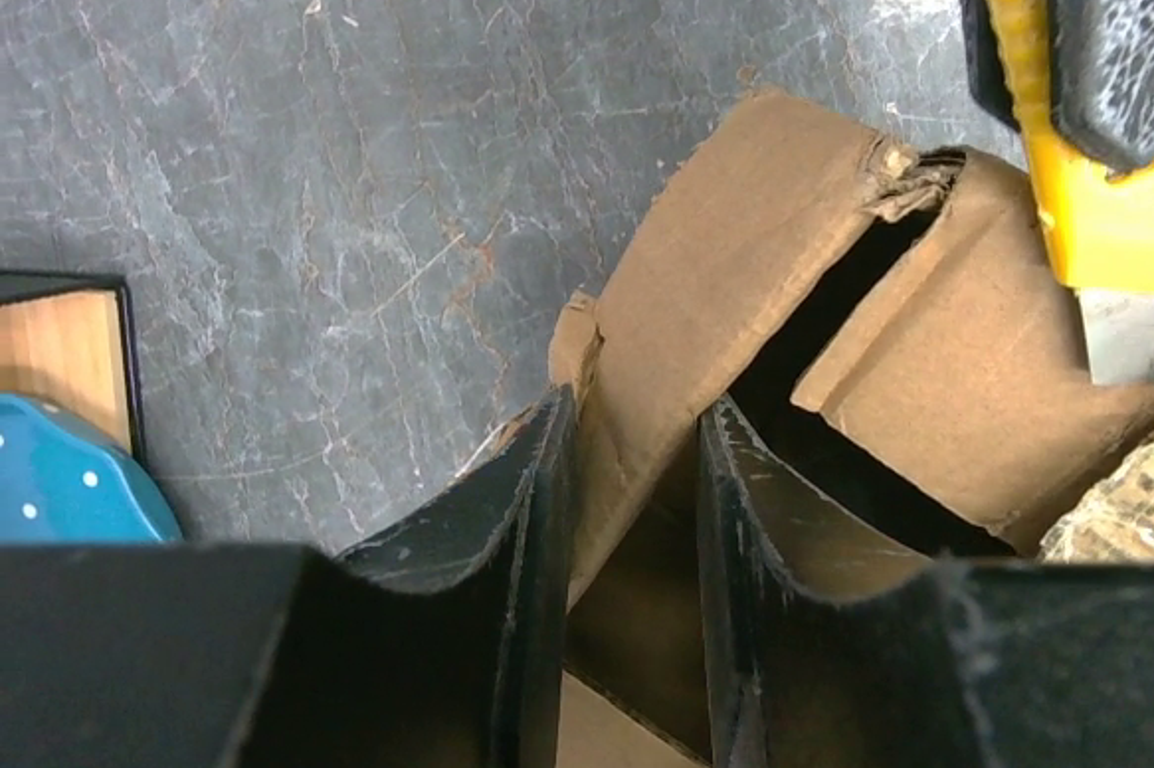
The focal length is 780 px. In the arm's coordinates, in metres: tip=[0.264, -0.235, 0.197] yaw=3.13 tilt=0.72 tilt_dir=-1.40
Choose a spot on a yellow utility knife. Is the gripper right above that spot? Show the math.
Yellow utility knife: at (1129, 234)
Where the gripper would land: (636, 402)
Gap right in the image ≈ 0.073 m
Gap up in the image ≈ 0.035 m
Image right, in the arm's axes = (cos(yaw), sin(yaw)) = (cos(3.13), sin(3.13)) = (-1.000, 0.012)
Image up, in the arm's axes = (-sin(yaw), cos(yaw)) = (-0.012, -1.000)
Move = gap right × image right + gap up × image up = 0.073 × (-1.000, 0.012) + 0.035 × (-0.012, -1.000) = (-0.073, -0.034) m
New position = tip + move = (0.264, -0.235) + (-0.073, -0.034) = (0.191, -0.269) m
Distance to move = √((-0.073)² + (-0.034)²) = 0.081 m
Lined up (within 0.02 m)? 0.081 ≥ 0.02, so no
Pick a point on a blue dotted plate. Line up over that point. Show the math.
Blue dotted plate: at (72, 489)
Where the gripper would land: (636, 402)
Gap right in the image ≈ -0.297 m
Gap up in the image ≈ -0.104 m
Image right, in the arm's axes = (cos(yaw), sin(yaw)) = (cos(3.13), sin(3.13)) = (-1.000, 0.012)
Image up, in the arm's axes = (-sin(yaw), cos(yaw)) = (-0.012, -1.000)
Move = gap right × image right + gap up × image up = -0.297 × (-1.000, 0.012) + (-0.104) × (-0.012, -1.000) = (0.298, 0.100) m
New position = tip + move = (0.264, -0.235) + (0.298, 0.100) = (0.562, -0.135) m
Distance to move = √(0.298² + 0.100²) = 0.314 m
Already lined up (within 0.02 m)? 0.314 ≥ 0.02, so no
